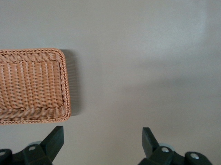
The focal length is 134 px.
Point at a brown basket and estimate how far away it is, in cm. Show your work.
Pixel: (65, 86)
Endpoints: (32, 49), (35, 122)
Size in pixels = √((35 − 32)² + (122 − 49)²) = 73 px
Actual size ≈ 24.4 cm
Distance from the camera = focal length × actual size ÷ size in pixels = 134 × 24.4 ÷ 73 = 44.8 cm
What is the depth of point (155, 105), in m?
0.529
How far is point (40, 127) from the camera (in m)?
0.516
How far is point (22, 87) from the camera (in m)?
0.483
